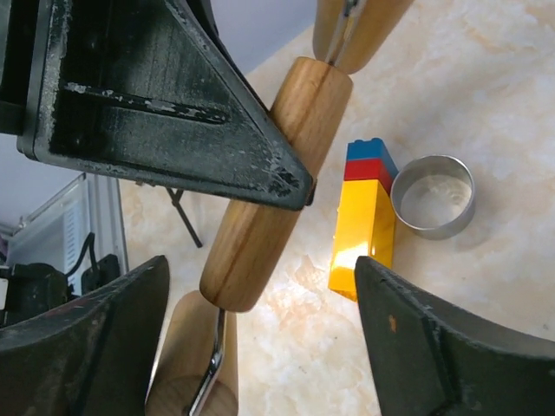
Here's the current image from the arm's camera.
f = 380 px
Query: how far ahead along the gripper direction is the wooden pastry roller at (x=355, y=22)
Answer in a sentence.
Result: The wooden pastry roller at (x=355, y=22) lies ahead of the gripper tips, along the gripper axis, by 3.2 cm.
Query: Quick one: is the pale wooden cylindrical rolling pin at (x=189, y=338) leftward of the tool tip?
Result: Yes.
Query: I need to know whether the coloured block at (x=365, y=221) is less than 8 cm from the hand's fingertips.
Result: No.
Query: How far does the wooden pastry roller at (x=355, y=22) sit to either side of the jaws? Answer in a sentence.
Result: The left/right displacement of the wooden pastry roller at (x=355, y=22) relative to the tool tip is 2.8 cm to the right.
